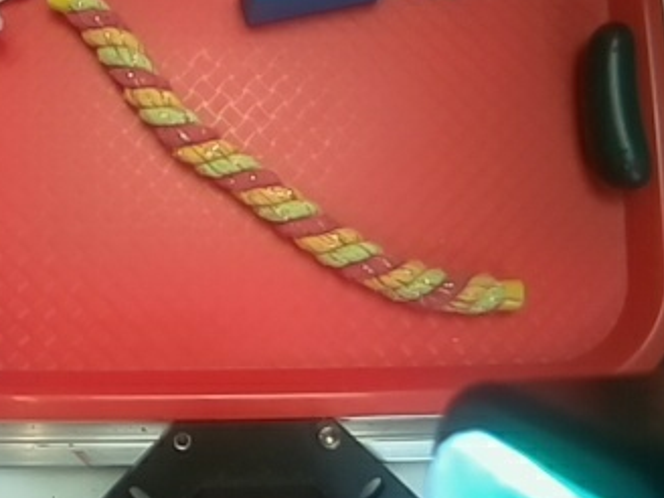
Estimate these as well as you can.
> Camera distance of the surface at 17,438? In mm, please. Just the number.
261
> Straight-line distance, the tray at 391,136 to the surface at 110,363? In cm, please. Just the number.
15.6
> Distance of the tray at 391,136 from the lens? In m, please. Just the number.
0.302
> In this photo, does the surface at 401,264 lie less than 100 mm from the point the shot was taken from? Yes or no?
No.
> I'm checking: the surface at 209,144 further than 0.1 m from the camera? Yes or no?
Yes.
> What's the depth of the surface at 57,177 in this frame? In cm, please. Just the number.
26.9
